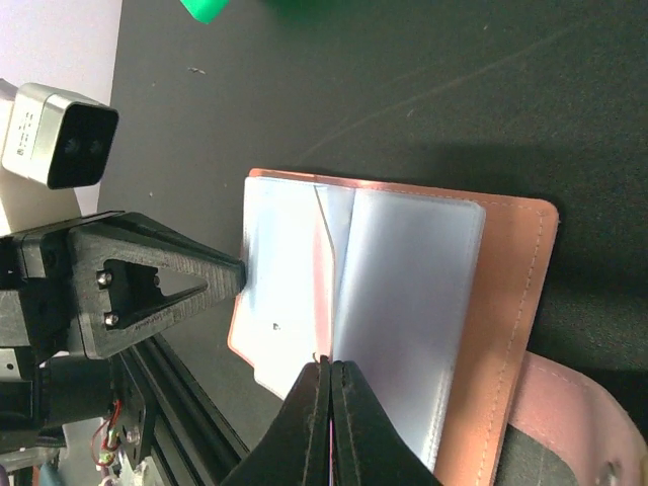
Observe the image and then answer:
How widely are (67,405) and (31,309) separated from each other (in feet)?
0.756

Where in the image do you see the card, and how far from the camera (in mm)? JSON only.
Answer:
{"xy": [324, 285], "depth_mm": 160}

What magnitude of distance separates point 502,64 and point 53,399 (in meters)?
0.411

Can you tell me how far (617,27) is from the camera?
98 millimetres

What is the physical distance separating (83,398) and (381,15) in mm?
390

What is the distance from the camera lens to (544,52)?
0.111 meters

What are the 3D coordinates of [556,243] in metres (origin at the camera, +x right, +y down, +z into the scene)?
(0.064, 0.000, 0.106)

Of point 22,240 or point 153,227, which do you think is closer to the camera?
point 22,240

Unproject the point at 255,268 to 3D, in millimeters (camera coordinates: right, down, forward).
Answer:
(-33, 13, 204)

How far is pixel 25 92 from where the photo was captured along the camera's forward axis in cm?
17.2

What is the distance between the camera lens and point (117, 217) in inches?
8.50

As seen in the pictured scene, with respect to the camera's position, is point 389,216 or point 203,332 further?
point 203,332

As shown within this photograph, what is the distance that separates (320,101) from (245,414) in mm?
174

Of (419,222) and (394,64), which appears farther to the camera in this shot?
(394,64)

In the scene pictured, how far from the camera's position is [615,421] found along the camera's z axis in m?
0.089

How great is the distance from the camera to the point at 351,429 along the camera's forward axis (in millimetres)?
63

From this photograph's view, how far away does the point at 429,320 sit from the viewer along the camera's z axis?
12.0cm

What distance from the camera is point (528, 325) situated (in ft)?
0.350
